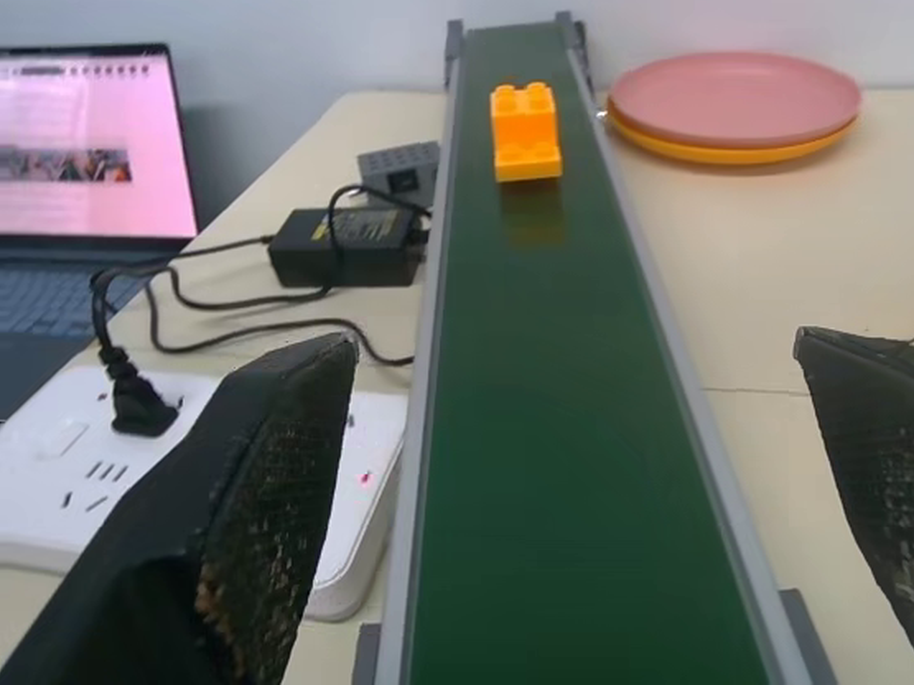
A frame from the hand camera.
The block has a width of 3.7cm.
